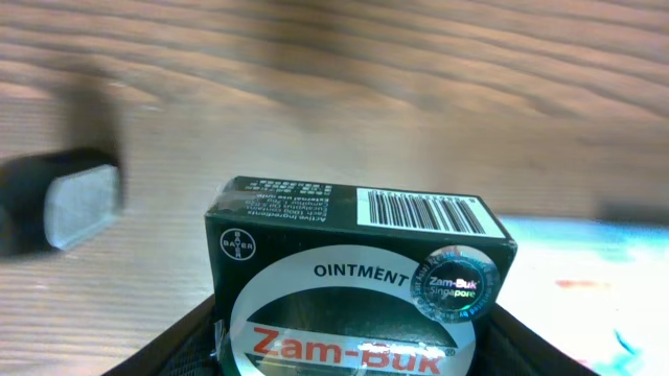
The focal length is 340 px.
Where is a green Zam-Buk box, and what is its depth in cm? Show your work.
Location: (361, 269)
Edges: (213, 276), (505, 276)
Size in the image = 505 - 213 = 292 px
Real size ≈ 6.0 cm
Distance from the camera = focal length × real size / size in the image = 340 × 6.0 / 292 = 7.0 cm
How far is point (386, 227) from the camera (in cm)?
6.7
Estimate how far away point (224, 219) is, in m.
0.067
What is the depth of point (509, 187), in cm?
24.1
